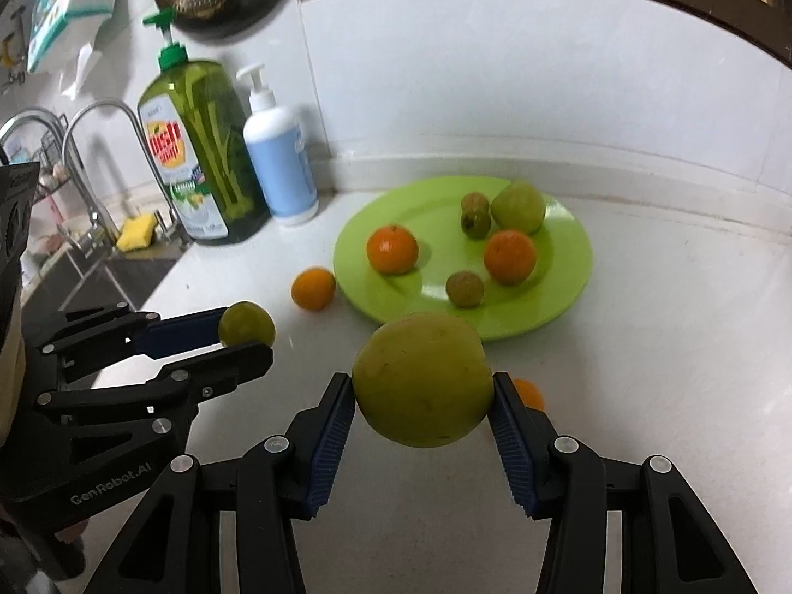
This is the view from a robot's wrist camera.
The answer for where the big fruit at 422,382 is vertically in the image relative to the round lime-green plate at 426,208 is down.
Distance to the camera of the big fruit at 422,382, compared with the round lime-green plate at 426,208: closer.
